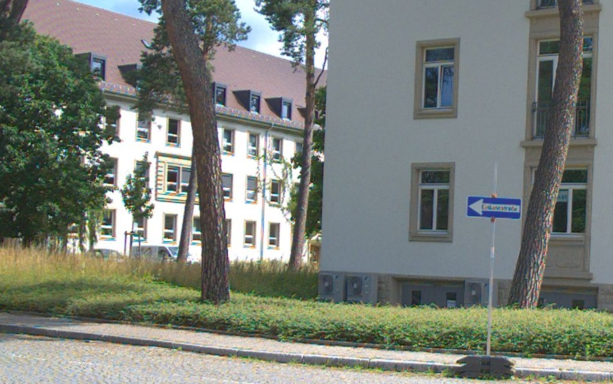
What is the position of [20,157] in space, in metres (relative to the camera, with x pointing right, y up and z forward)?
(-14.19, 1.57, 57.91)

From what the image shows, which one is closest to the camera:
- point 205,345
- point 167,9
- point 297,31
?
point 205,345

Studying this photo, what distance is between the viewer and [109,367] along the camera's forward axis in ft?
47.9

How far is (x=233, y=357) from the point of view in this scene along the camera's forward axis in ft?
57.1

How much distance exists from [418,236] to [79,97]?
31.6 metres

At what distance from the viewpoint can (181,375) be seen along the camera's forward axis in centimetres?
1401

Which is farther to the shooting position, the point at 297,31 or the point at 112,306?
the point at 297,31

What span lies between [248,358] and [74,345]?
9.19 ft

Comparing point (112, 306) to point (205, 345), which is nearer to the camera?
point (205, 345)

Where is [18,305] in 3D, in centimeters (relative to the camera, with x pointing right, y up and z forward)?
(-590, -225, 2372)

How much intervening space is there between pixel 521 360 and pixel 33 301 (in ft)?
36.8

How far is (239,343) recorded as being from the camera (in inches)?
728

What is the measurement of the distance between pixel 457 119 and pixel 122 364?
19349 millimetres

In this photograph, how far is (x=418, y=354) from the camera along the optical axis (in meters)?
17.3

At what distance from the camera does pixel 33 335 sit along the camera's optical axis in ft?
67.1

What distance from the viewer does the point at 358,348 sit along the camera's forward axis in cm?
1786

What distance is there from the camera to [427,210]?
37.3m

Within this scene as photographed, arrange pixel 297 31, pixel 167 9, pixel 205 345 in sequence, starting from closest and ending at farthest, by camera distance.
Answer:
pixel 205 345 → pixel 167 9 → pixel 297 31

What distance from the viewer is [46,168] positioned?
59.8 meters

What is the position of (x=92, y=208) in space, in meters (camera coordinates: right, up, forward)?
(-11.86, -0.93, 63.89)

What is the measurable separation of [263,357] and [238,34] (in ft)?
146

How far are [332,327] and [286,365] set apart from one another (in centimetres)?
257

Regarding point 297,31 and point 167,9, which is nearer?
point 167,9
